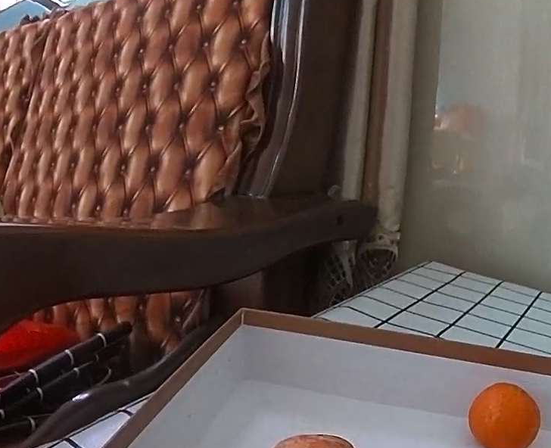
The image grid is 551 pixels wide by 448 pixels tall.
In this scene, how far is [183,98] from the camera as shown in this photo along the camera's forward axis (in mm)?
647

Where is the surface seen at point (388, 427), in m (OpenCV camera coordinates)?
(0.062, 0.109, 0.289)

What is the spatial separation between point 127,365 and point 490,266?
448mm

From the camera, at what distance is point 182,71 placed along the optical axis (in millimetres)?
657

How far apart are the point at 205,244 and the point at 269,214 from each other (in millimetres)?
96

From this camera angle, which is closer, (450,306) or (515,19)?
(450,306)

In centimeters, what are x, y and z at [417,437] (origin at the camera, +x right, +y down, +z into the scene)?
(7.6, 11.2, 27.9)

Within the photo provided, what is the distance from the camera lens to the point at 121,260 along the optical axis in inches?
14.21

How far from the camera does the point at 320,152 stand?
650 millimetres

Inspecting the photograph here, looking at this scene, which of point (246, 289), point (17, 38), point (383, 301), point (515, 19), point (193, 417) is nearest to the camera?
point (193, 417)

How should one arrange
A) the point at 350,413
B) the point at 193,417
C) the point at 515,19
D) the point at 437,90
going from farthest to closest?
the point at 437,90
the point at 515,19
the point at 350,413
the point at 193,417

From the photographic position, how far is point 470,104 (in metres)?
0.661

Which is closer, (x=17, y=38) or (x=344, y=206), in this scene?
(x=344, y=206)

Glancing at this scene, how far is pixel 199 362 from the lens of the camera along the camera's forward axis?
0.897ft

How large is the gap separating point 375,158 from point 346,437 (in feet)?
1.538

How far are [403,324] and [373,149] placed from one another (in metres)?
0.296

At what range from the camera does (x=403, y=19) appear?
65.9 centimetres

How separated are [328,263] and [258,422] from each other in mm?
425

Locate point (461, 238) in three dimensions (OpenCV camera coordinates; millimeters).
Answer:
(231, 13, 684)

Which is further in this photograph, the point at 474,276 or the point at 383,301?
the point at 474,276

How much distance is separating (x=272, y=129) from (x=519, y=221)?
0.310 m

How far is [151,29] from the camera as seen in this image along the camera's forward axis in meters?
0.706

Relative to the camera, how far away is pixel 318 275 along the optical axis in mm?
677
